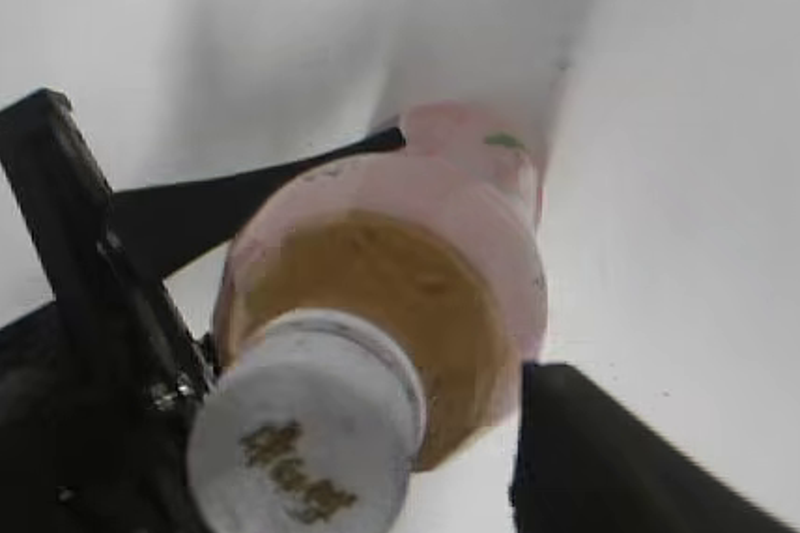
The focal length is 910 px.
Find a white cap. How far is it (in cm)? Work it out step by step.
Pixel: (309, 431)
Endpoints: (222, 383), (402, 504)
Size in the image = √((402 − 222)² + (504 − 383)²) = 217 px
Real size ≈ 2.8 cm
Distance from the camera = focal length × real size / size in the image = 910 × 2.8 / 217 = 11.7 cm
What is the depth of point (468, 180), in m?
0.18
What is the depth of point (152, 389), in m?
0.21
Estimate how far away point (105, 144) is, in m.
0.36
